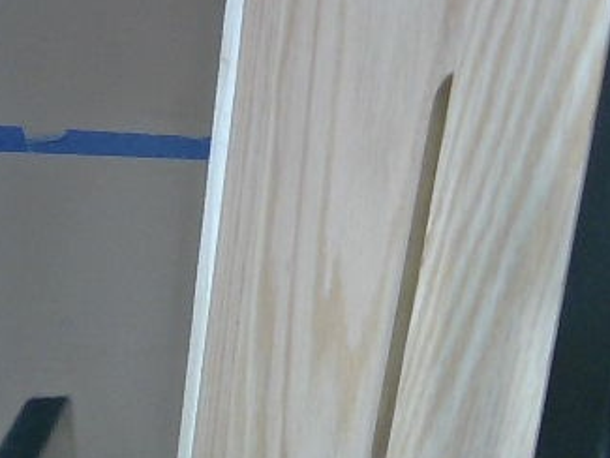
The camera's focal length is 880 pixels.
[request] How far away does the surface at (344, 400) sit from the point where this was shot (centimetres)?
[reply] 27.3
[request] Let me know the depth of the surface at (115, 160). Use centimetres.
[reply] 34.3
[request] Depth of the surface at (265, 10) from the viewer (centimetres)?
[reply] 31.7
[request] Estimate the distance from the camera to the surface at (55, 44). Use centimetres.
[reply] 31.9
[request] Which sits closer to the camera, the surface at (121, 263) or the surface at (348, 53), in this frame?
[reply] surface at (348, 53)
